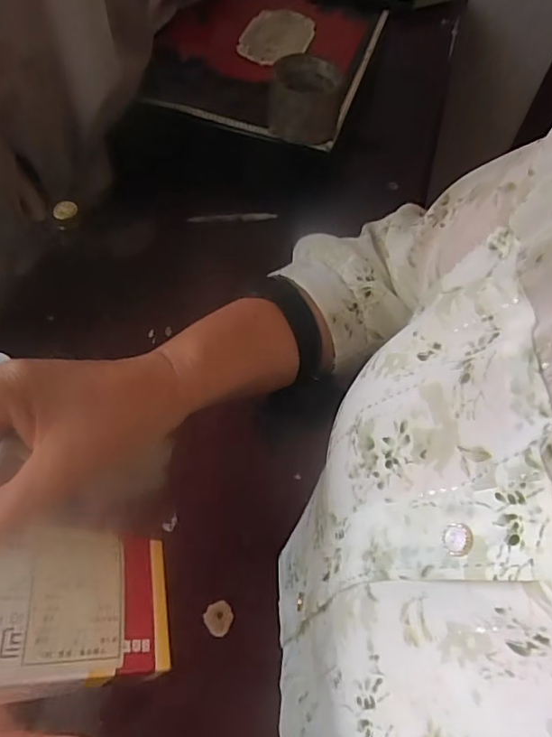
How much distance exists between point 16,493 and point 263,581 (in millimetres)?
320

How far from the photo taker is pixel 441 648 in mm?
204

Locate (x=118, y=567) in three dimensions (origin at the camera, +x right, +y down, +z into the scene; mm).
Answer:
(-82, 103, 276)

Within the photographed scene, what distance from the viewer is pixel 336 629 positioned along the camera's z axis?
0.849 feet

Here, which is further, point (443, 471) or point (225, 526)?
point (225, 526)

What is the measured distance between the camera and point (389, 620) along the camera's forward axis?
0.743 ft

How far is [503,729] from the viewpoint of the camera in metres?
0.178

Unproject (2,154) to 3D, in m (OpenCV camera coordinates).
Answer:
(-0.277, -0.216, 0.524)

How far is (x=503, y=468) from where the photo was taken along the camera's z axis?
205mm

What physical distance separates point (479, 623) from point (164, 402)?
6.53 inches

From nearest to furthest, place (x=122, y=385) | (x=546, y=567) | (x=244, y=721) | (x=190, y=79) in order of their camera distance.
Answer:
(x=546, y=567), (x=122, y=385), (x=244, y=721), (x=190, y=79)

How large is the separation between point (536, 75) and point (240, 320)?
1325mm

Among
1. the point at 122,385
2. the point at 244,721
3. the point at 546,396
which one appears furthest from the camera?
the point at 244,721

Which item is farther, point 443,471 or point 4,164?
point 4,164

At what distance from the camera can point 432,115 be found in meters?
1.088

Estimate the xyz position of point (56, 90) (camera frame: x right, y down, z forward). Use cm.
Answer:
(-22.6, -28.6, 53.3)

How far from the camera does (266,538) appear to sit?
51.7cm

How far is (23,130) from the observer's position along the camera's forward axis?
1.757 feet

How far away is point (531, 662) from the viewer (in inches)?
7.04

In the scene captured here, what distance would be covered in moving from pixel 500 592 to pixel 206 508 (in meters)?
0.371

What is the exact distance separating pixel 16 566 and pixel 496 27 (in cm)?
137.3

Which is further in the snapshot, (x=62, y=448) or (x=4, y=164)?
(x=4, y=164)

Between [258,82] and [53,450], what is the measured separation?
0.622 m
